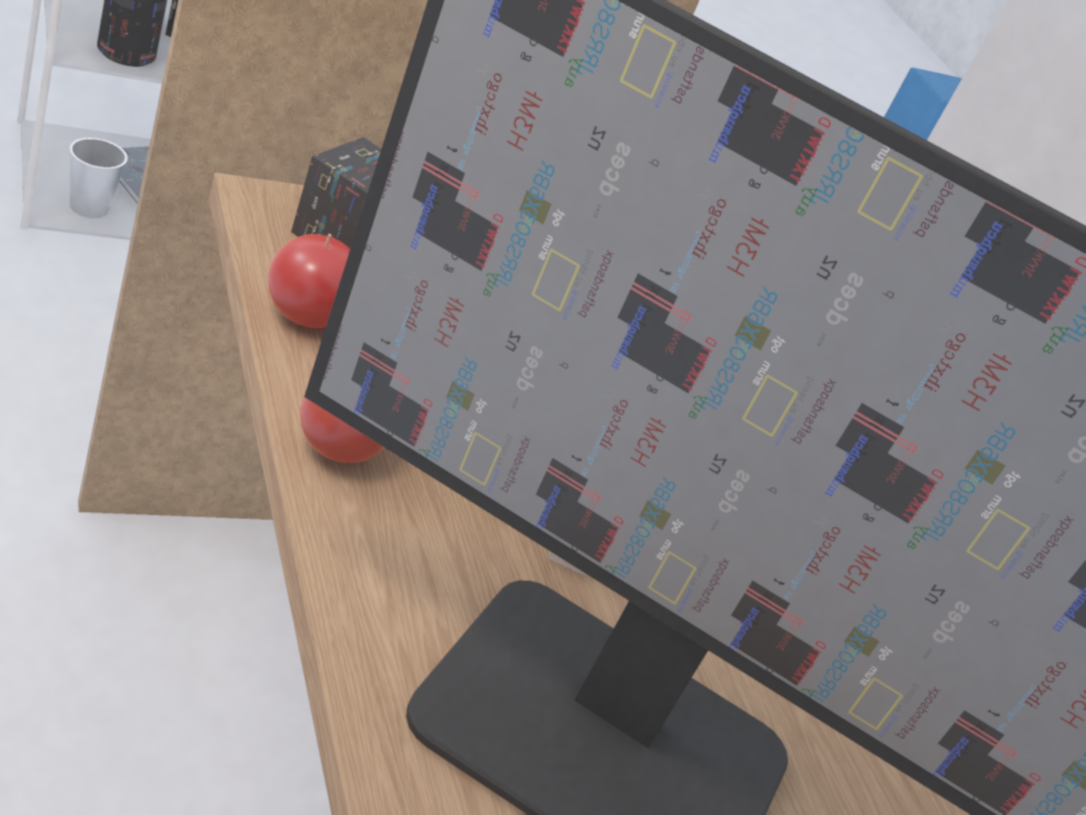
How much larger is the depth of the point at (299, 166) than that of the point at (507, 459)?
approximately 738 millimeters
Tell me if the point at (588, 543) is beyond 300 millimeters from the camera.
yep
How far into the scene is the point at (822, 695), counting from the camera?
approximately 800 millimeters
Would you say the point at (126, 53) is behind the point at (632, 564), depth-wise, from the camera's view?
yep
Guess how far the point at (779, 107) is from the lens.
approximately 663 millimeters
